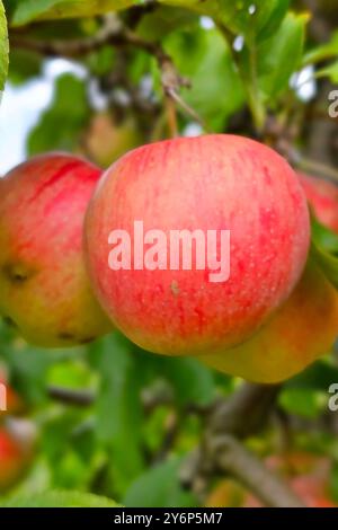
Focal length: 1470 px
Tell me if the ripe red apple located at (205, 208) would slide into a 10 cm opening without touching the sides.
Answer:
yep
Which one is more distant from the lens: the green leaf located at (119, 407) or the ripe red apple located at (205, 208)?
Answer:
As for the green leaf located at (119, 407) and the ripe red apple located at (205, 208), the farther away is the green leaf.
Q: distance between the ripe red apple located at (205, 208) and the green leaf located at (119, 407) (cm)?
Answer:
The distance from the ripe red apple located at (205, 208) to the green leaf located at (119, 407) is 30.3 cm.
